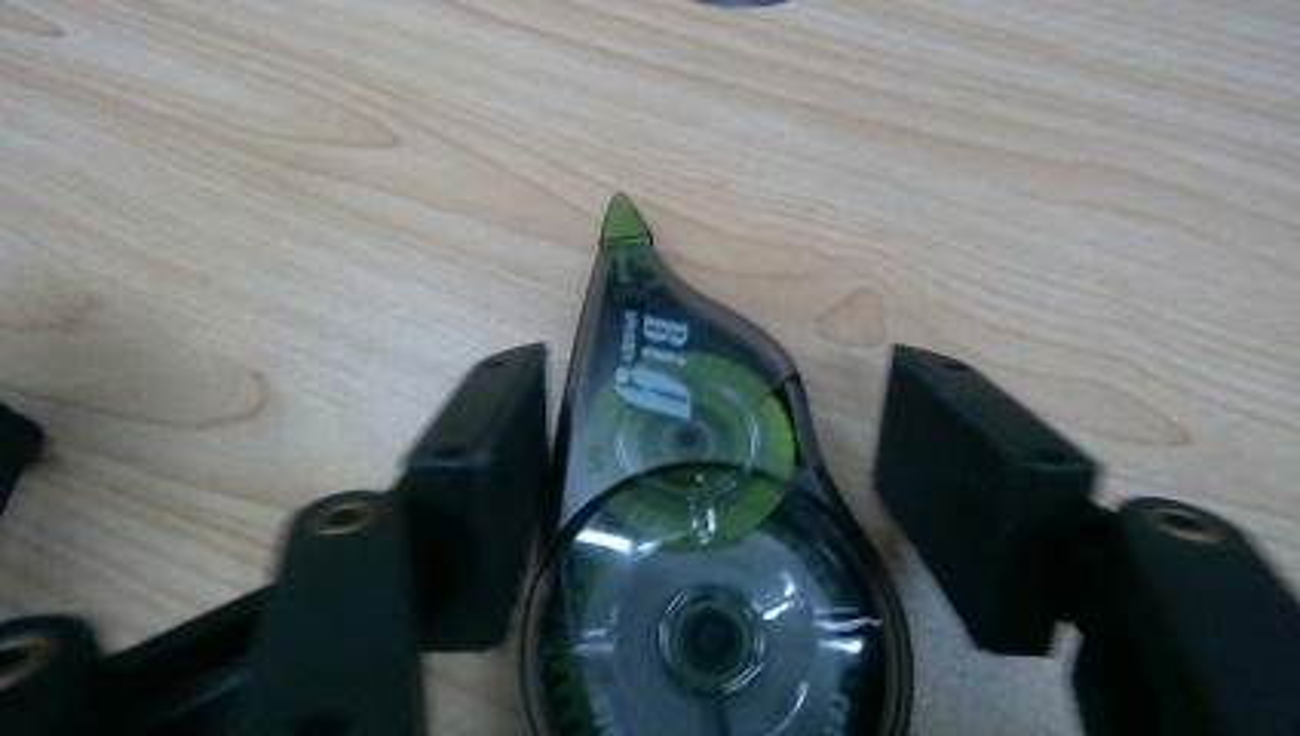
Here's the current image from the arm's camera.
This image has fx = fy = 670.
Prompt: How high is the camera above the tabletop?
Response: ~102 millimetres

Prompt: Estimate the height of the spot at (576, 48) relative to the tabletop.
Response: ~0 millimetres

